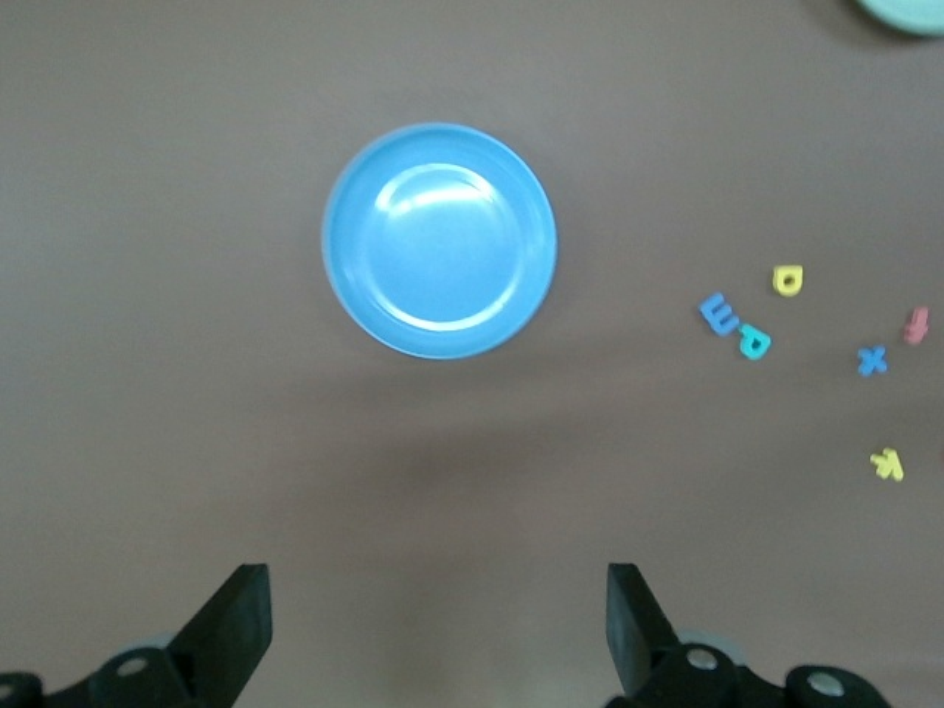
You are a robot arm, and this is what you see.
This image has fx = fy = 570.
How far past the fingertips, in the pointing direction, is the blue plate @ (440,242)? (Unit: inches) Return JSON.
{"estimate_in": 13.8}
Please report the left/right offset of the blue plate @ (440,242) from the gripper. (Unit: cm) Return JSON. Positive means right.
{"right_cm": -2.2}
